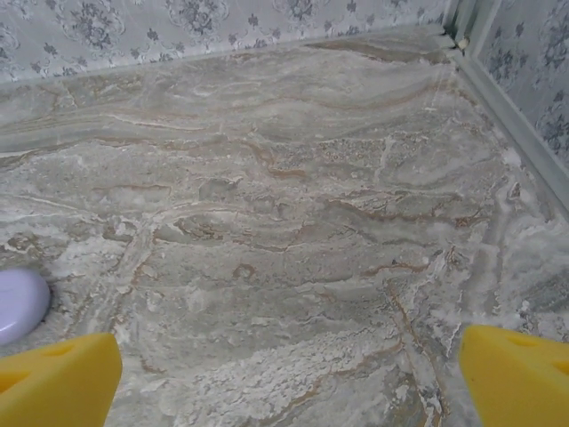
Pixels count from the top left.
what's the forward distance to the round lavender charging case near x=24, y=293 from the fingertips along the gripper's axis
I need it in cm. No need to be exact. Along the tool axis, the round lavender charging case near x=24, y=293 sits beyond the tool tip by 11 centimetres.
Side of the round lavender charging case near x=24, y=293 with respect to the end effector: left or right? For alignment with the round lavender charging case near x=24, y=293, the direction of travel is left.
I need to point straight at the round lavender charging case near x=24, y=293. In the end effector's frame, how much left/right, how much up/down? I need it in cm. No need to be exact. To line the gripper up with the round lavender charging case near x=24, y=293 in its own frame, it should move 17 centimetres to the left and 7 centimetres down.
